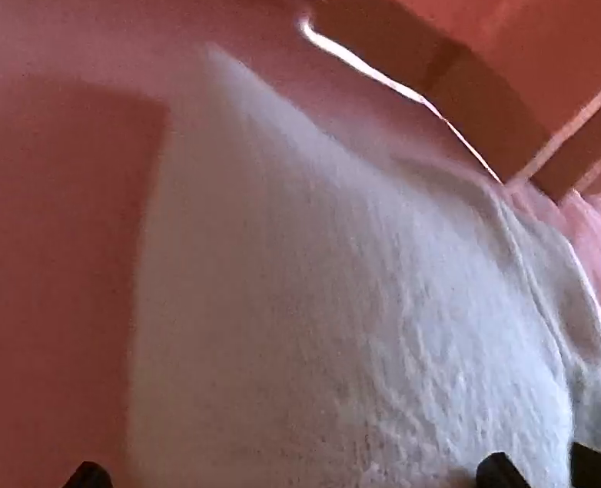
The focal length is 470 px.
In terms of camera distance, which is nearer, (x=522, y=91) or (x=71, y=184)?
(x=71, y=184)

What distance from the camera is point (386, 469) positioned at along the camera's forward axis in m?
0.113

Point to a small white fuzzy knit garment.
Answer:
[330,366]

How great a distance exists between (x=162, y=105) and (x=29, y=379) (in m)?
0.169

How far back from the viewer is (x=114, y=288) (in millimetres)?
170

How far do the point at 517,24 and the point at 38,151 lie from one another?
0.384m

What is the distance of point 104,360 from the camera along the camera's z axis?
0.151 meters

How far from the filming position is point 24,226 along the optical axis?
6.49 inches

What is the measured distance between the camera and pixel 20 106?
0.664 ft

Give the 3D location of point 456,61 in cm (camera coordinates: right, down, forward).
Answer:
(14.2, -17.3, 40.4)

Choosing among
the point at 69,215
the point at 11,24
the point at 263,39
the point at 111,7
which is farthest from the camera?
the point at 263,39

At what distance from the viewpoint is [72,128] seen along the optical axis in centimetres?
20.8

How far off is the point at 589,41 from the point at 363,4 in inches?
7.76

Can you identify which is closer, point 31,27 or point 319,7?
point 31,27

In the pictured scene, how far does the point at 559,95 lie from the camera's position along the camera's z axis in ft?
1.169

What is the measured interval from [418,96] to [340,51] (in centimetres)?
8.6

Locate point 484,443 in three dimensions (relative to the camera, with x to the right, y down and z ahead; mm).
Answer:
(57, 58, 127)

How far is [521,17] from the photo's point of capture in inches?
14.00
